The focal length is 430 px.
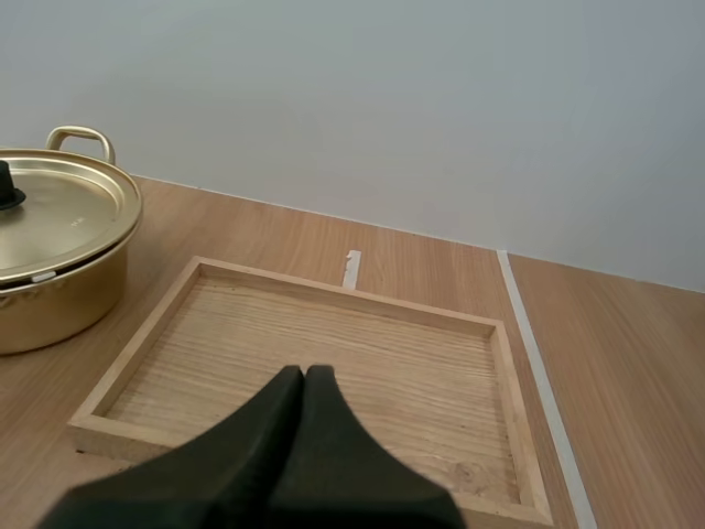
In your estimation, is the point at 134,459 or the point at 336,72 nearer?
the point at 134,459

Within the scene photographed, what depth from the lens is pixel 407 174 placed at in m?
0.45

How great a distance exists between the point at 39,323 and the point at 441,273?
33.1 cm

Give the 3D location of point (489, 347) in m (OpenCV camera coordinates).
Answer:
(0.109, 0.064, 0.345)

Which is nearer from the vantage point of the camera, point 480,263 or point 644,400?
point 644,400

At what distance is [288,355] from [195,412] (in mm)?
72

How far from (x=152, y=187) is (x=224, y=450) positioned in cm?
46.2

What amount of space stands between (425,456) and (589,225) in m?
0.33

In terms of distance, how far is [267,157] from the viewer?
1.484ft

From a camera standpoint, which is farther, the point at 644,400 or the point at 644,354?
the point at 644,354

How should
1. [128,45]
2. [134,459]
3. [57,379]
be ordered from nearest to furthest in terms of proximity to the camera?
[134,459] → [57,379] → [128,45]

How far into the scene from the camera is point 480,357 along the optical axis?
1.096 ft

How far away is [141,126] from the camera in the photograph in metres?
0.45

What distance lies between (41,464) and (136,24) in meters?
0.37

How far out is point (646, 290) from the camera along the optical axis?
0.48 metres

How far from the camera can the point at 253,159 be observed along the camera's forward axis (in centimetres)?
45.6

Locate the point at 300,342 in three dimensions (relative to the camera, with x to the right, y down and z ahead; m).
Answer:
(-0.040, 0.054, 0.314)

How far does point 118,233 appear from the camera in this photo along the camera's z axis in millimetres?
274

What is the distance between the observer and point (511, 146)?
1.375 feet

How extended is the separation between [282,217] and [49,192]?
0.21 metres

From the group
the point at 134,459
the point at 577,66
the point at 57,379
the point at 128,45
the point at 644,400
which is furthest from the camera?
the point at 128,45

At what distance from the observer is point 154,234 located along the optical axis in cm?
40.2

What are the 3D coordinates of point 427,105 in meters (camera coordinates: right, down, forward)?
(0.069, -0.156, 0.405)
